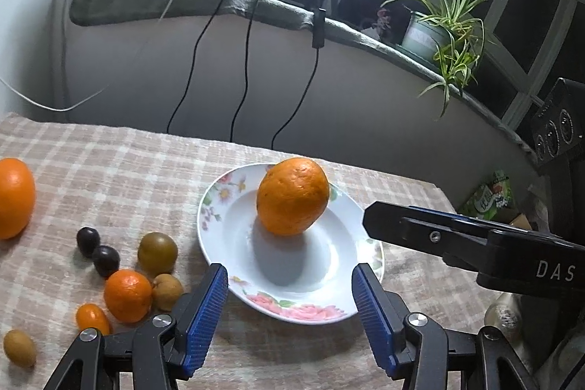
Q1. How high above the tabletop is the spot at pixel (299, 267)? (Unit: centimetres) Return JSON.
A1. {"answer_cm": 0.0}

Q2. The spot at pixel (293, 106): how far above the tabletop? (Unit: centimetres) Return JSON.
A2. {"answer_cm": 2.3}

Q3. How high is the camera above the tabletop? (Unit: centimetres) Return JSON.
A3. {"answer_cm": 19.6}

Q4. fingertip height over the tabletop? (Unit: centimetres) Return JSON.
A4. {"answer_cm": 8.9}

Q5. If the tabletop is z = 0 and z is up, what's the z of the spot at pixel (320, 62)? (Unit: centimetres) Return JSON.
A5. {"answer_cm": 11.6}

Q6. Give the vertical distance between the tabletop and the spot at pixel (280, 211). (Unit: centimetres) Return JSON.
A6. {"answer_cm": 4.8}

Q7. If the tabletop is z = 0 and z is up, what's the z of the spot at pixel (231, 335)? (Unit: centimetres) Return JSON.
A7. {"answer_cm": 0.0}

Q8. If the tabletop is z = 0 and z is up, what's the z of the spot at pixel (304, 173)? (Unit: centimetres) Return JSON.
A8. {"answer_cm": 7.6}

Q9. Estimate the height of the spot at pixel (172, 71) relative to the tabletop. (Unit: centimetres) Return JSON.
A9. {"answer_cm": 4.2}

